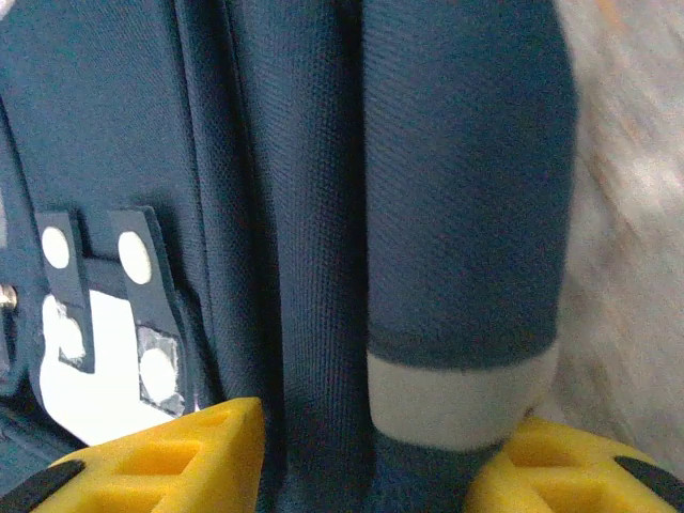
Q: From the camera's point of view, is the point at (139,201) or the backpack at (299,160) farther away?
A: the point at (139,201)
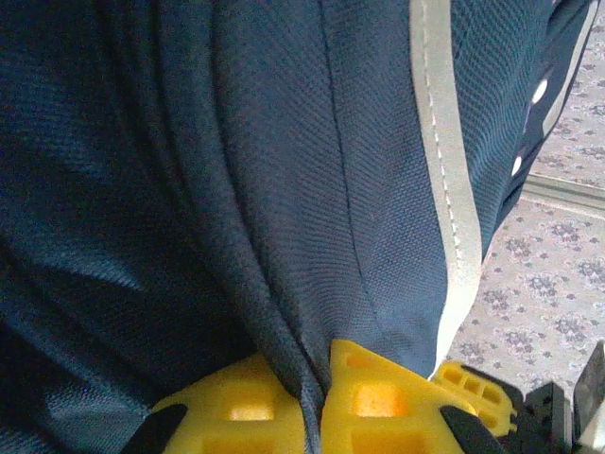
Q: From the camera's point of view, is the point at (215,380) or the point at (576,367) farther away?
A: the point at (576,367)
